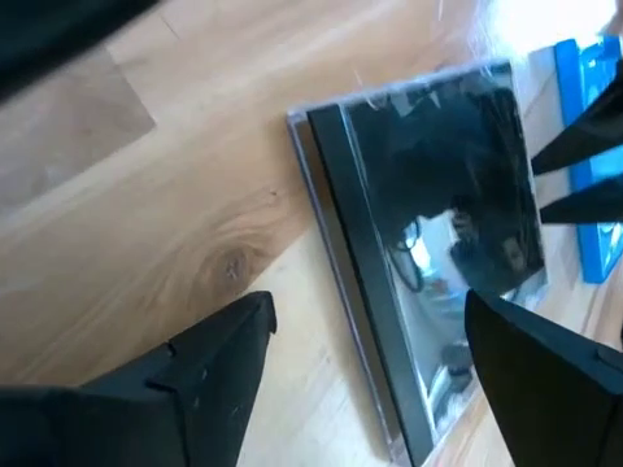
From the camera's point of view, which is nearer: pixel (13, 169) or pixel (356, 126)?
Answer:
Pixel (13, 169).
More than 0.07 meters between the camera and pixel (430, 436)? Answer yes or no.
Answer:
Yes.
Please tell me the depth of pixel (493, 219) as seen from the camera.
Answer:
Around 0.193 meters.
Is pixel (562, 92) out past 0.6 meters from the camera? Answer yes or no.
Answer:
No.
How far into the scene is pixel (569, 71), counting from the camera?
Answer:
Around 0.286 meters.
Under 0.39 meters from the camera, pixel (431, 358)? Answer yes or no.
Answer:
Yes.
